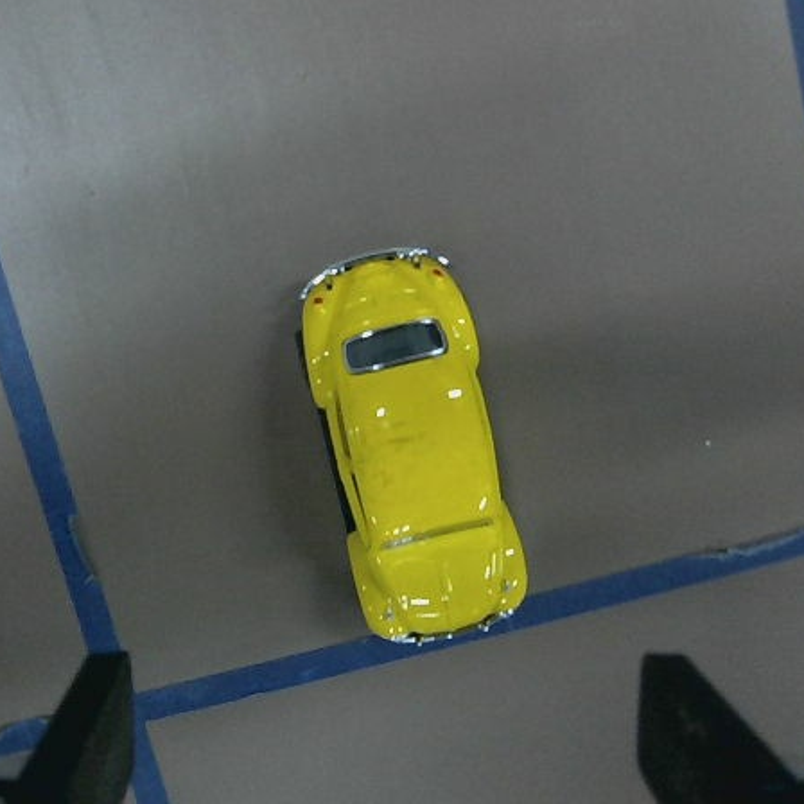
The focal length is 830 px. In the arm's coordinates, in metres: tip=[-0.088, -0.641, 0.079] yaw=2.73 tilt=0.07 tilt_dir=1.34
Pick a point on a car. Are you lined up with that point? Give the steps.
Car: pixel (390, 350)
Spot straight below the gripper: (357, 555)
Gap right in the picture ≈ 0.008 m
Gap up in the picture ≈ 0.055 m
Picture right, in the arm's axes = (cos(yaw), sin(yaw)) = (cos(2.73), sin(2.73)) = (-0.916, 0.400)
Picture up, in the arm's axes = (-sin(yaw), cos(yaw)) = (-0.400, -0.916)
Move = gap right * picture right + gap up * picture up = 0.008 * (-0.916, 0.400) + 0.055 * (-0.400, -0.916) = (-0.029, -0.047) m
Goal = tip + move = (-0.088, -0.641) + (-0.029, -0.047) = (-0.117, -0.688) m
Length of the move = sqrt((-0.029)^2 + (-0.047)^2) = 0.055 m
Lined up (within 0.02 m)? 0.055 >= 0.02, so no
